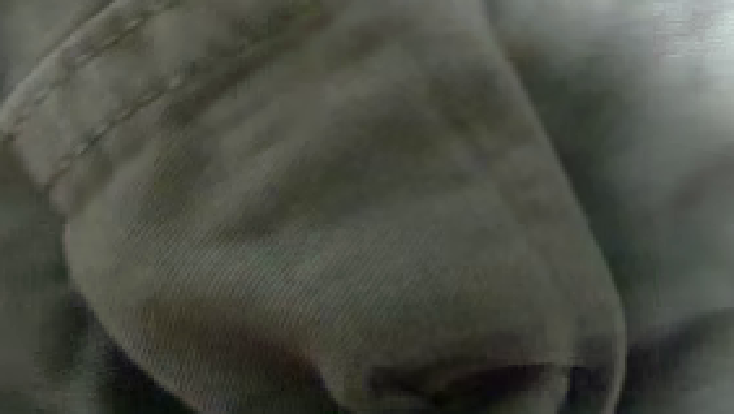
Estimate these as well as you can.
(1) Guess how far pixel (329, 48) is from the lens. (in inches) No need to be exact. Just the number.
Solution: 4
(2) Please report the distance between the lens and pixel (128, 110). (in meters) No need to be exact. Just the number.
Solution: 0.11
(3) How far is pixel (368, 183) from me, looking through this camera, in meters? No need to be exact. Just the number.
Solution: 0.11
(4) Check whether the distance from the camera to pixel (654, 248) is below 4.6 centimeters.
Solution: no
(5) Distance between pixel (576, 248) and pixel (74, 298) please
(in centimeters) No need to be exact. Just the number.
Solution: 6
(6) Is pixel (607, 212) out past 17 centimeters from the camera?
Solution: no
